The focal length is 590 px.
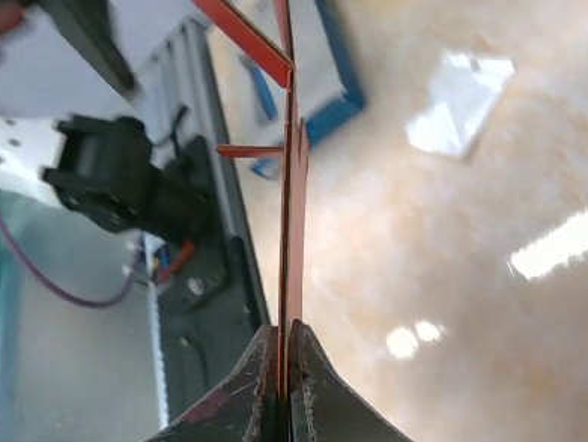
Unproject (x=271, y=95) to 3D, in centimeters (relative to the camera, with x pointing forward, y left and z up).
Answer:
(52.9, 2.0, 11.0)

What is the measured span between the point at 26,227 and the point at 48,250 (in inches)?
4.51

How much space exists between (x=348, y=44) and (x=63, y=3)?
374mm

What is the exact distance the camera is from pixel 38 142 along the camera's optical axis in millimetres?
490

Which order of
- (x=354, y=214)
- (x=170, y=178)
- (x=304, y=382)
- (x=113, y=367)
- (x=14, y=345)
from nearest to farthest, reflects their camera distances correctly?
(x=304, y=382) < (x=354, y=214) < (x=170, y=178) < (x=113, y=367) < (x=14, y=345)

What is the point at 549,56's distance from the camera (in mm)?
388

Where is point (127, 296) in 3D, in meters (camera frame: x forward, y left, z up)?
(0.642, 0.182, -0.083)

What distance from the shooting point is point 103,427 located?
587 mm

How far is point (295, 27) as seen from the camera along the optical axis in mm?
541

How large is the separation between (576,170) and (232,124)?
36.8cm

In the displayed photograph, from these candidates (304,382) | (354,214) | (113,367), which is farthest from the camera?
(113,367)

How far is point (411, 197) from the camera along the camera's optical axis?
1.400 feet

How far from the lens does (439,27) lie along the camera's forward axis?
0.466 meters

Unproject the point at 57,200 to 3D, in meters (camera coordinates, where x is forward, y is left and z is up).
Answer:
(0.499, 0.199, 0.017)

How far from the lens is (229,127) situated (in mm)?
626

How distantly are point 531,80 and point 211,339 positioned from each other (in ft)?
1.079

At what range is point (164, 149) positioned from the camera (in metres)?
0.695

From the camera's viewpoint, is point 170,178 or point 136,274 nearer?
point 170,178

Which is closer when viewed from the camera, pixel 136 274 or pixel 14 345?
pixel 136 274

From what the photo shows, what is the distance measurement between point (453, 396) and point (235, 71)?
381mm

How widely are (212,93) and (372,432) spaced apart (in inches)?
24.78

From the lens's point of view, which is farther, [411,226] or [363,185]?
[363,185]

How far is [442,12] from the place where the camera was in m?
0.469
